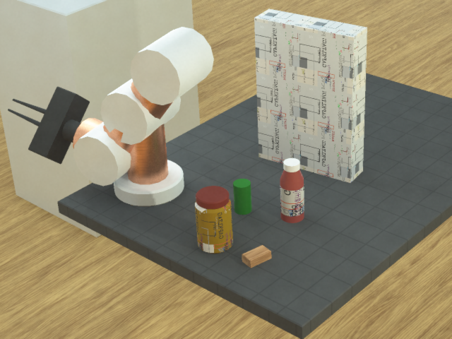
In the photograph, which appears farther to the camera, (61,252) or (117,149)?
(61,252)

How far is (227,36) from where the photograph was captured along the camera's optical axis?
4.576 m

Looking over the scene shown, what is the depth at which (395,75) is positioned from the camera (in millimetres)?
4093

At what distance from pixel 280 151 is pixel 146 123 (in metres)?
0.340

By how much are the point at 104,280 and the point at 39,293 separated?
0.200 metres

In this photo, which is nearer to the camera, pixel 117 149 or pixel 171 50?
pixel 171 50

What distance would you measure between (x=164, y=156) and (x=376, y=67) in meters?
2.494

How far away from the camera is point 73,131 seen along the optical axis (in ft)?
6.216

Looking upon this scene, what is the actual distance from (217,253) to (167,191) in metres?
0.209

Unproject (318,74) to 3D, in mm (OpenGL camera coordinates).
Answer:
(180, 184, -1817)

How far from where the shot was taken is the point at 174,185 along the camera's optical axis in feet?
6.086

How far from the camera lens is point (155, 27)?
3.005 metres

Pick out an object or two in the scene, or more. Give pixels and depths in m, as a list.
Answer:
- jar (213,219): 1.658 m
- block (256,256): 1.659 m

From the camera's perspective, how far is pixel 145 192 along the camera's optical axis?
183.4 centimetres

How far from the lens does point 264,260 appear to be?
1.671 meters

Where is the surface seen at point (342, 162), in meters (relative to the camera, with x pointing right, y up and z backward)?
(0.232, 0.015, -1.880)

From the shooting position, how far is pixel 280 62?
185.6cm

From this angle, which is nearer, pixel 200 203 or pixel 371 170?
pixel 200 203
